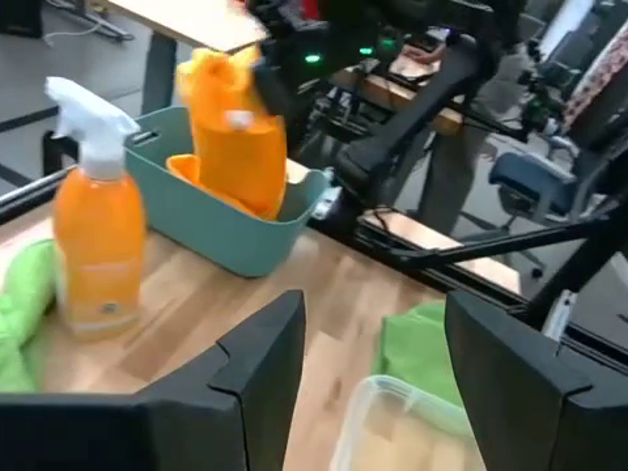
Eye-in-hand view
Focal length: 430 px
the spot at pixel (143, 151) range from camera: 64.6 cm
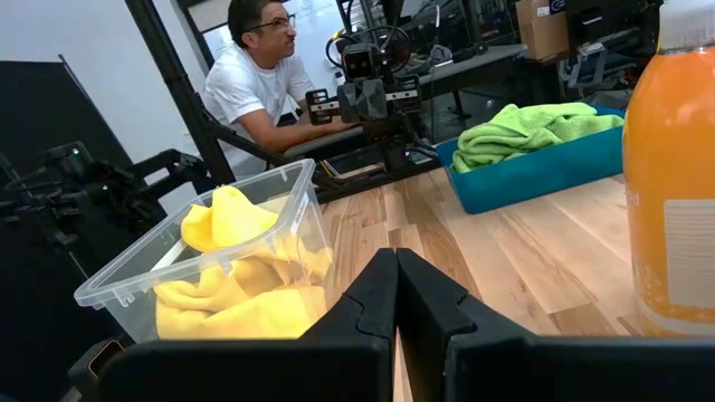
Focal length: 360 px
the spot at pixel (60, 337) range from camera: 184.7 cm
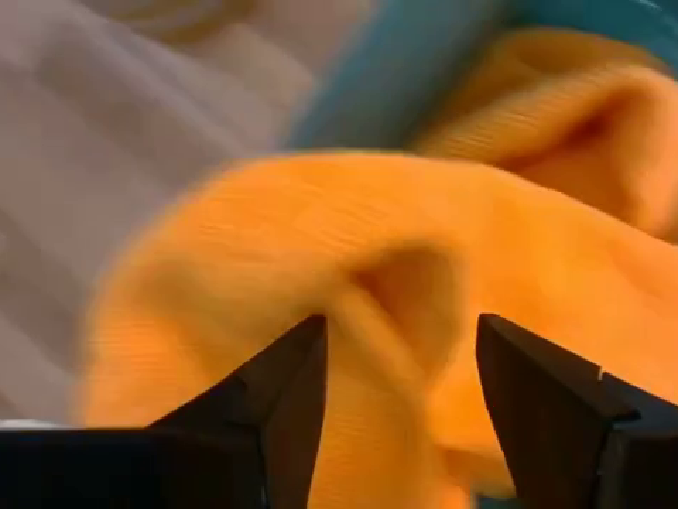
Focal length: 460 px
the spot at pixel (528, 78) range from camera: 19.6 cm
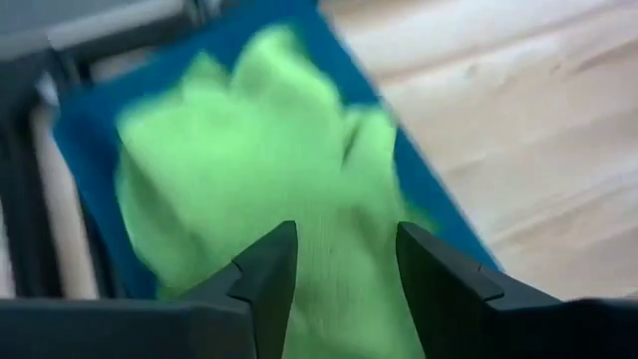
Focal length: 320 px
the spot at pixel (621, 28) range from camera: 29.4 cm
